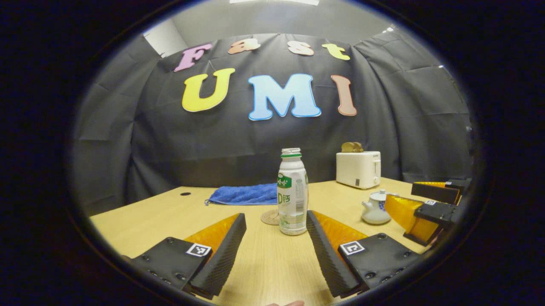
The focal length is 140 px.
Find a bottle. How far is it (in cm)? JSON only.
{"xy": [292, 181], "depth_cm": 24.2}
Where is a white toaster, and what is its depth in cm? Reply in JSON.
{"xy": [358, 165], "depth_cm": 50.4}
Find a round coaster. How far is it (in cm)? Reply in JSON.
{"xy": [269, 217], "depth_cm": 35.4}
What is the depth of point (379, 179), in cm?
47.8
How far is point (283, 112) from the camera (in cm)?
66.3
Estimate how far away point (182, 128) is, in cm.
64.8
